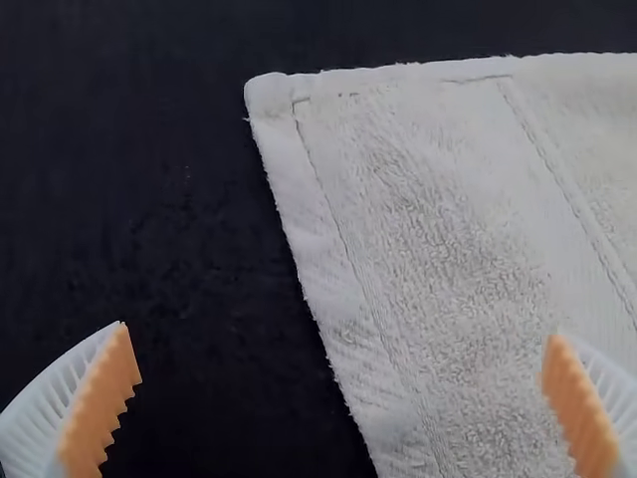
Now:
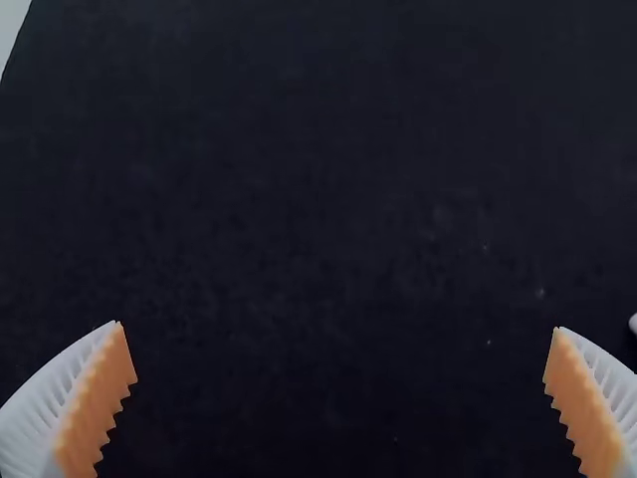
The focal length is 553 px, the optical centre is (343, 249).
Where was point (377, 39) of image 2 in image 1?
out of view
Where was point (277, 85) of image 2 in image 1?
[88, 74]
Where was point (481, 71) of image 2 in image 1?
[428, 25]
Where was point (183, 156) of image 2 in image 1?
out of view
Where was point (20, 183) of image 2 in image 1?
out of view
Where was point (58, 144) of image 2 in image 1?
out of view
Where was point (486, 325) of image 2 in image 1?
out of view
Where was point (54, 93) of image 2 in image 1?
out of view
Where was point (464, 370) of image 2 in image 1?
out of view
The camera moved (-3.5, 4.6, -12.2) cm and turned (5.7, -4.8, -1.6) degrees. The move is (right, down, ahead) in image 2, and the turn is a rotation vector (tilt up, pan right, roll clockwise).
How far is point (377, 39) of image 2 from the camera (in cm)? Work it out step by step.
Match in image 1: out of view, so can't triangulate
Depth by eye ≈ 31.9 cm
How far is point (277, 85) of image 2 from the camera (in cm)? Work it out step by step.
Match in image 1: (88, 74)
Lens distortion: too large to triangulate
Depth by eye ≈ 29.4 cm
